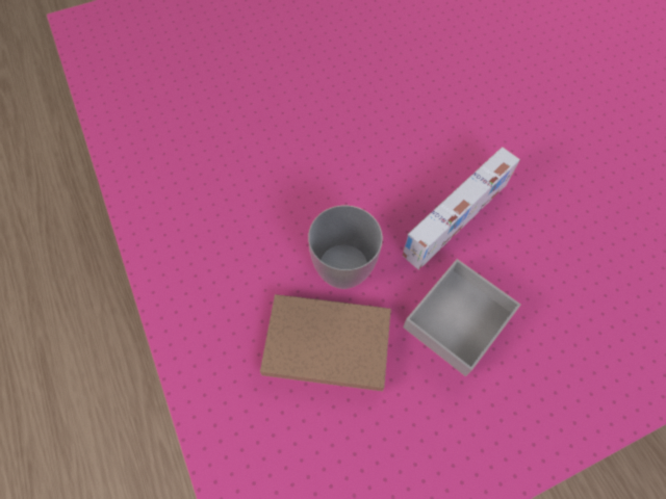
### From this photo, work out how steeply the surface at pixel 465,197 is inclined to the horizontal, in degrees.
0 degrees.

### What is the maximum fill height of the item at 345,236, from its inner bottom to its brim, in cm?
7.4 centimeters.

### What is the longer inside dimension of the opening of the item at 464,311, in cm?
9.3 centimeters.

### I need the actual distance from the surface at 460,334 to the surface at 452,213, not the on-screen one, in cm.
13.8 centimeters.

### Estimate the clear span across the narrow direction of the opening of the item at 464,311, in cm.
8.2 centimeters.

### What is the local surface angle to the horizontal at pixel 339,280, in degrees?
84 degrees.

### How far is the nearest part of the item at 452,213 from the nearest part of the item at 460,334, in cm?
2.8 centimeters.

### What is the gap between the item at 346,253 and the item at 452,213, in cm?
3.4 centimeters.

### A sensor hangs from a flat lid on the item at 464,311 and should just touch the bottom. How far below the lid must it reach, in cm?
2.6 centimeters.

